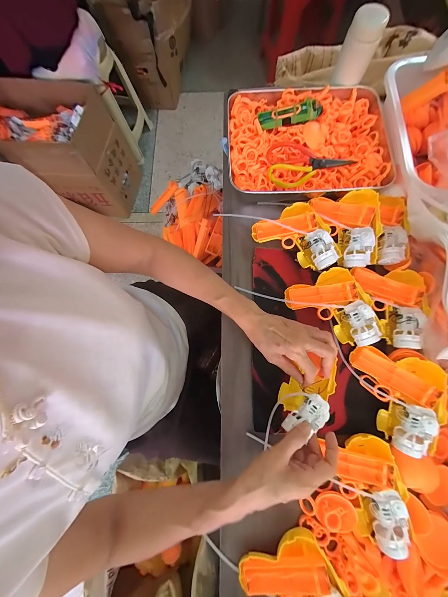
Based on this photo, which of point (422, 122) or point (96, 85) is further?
point (96, 85)

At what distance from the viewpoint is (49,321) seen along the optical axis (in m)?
0.185

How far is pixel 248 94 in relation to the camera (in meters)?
0.445

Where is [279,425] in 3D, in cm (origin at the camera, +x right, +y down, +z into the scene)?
(8.9, 20.3, 34.1)

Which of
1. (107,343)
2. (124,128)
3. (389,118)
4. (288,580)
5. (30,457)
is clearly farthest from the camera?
(124,128)

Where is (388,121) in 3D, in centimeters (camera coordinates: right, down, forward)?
(32.2, -34.6, 41.5)

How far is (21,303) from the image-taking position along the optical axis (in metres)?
0.171

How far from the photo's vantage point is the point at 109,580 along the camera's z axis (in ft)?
1.644

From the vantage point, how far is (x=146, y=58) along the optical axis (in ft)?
3.757

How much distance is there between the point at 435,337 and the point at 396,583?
0.337 meters

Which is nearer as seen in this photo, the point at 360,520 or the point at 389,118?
the point at 360,520

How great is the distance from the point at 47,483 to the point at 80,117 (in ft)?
3.782

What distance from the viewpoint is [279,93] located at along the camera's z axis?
17.22 inches

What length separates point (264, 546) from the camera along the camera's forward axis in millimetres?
310

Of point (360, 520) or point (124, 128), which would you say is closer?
point (360, 520)

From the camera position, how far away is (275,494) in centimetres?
24.5

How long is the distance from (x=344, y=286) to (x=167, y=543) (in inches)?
16.92

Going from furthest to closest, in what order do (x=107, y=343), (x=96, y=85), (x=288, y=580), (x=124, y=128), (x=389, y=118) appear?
(x=124, y=128) > (x=96, y=85) > (x=389, y=118) > (x=288, y=580) > (x=107, y=343)

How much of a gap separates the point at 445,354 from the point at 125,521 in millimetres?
493

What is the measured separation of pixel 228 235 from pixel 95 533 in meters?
0.474

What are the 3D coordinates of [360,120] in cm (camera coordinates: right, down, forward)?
(28.9, -37.7, 44.9)

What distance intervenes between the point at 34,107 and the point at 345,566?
177.4 centimetres

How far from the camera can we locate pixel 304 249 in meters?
0.395
